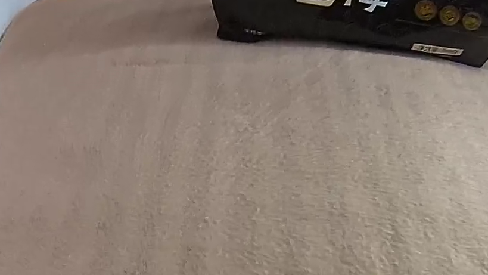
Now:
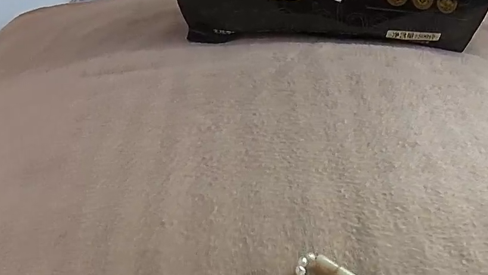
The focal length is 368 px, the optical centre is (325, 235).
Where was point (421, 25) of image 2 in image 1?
[445, 40]
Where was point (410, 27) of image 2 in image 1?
[435, 42]
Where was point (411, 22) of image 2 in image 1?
[436, 36]
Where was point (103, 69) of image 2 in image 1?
[132, 60]
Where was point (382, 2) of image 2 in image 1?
[411, 15]
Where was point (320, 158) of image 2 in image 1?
[356, 166]
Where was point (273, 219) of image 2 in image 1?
[314, 223]
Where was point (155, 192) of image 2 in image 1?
[196, 190]
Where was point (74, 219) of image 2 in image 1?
[111, 212]
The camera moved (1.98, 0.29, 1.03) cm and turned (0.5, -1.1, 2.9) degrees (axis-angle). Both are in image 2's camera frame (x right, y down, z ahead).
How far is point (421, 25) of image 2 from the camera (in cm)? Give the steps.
In image 1: (445, 40)
Lens distortion: too large to triangulate
Depth ≈ 24.4 cm
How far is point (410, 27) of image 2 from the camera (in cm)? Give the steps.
In image 1: (435, 42)
Lens distortion: too large to triangulate
Depth ≈ 24.5 cm
